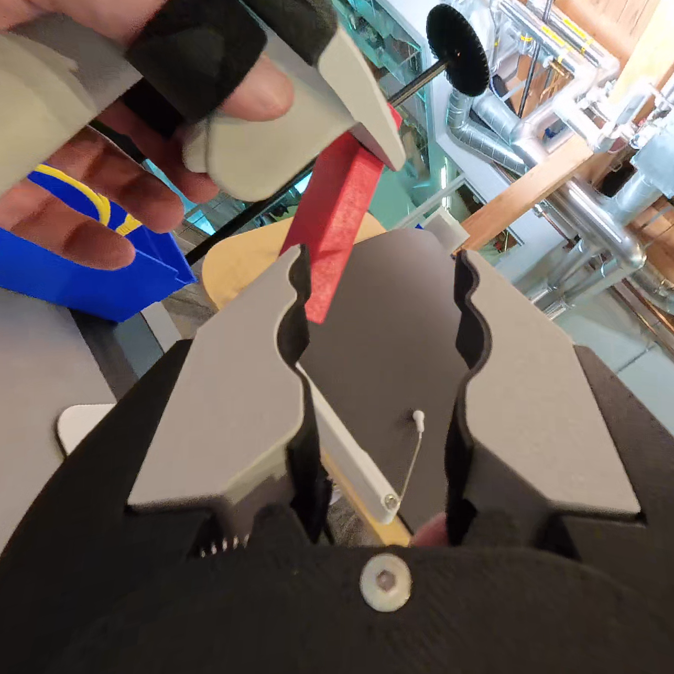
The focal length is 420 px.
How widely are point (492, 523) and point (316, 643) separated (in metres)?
0.027

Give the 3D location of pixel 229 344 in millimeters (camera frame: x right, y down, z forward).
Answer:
(-22, 1, 94)

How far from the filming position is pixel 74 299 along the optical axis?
46.9 cm

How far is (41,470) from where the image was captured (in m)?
0.340

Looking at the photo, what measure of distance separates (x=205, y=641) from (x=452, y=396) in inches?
16.22

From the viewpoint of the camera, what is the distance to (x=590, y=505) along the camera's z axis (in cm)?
6.1

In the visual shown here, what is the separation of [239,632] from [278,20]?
0.128m

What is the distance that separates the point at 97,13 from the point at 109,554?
0.107 m

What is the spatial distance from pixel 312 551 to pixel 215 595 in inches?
0.45

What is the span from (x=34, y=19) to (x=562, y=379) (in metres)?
0.151

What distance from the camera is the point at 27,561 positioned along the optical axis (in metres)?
0.063

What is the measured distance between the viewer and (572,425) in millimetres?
72

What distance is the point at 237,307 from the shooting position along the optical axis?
10.5 centimetres

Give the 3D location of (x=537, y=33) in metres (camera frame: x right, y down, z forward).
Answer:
(1.312, -1.975, 2.428)

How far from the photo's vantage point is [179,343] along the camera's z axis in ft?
0.314

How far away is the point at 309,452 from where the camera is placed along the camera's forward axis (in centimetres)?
7.9

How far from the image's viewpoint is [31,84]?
114 mm

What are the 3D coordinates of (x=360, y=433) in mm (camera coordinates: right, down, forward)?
(22, 79, 366)
